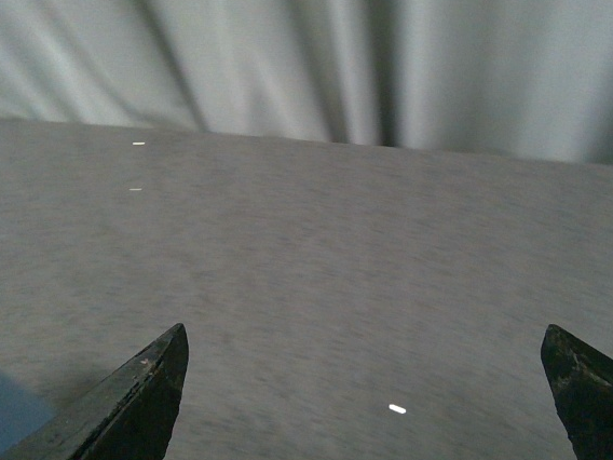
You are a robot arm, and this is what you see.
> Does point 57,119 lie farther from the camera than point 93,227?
yes
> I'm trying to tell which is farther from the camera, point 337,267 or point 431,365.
Probably point 337,267.
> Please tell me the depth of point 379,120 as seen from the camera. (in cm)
45.0 centimeters from the camera.
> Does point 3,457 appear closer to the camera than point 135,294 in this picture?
yes
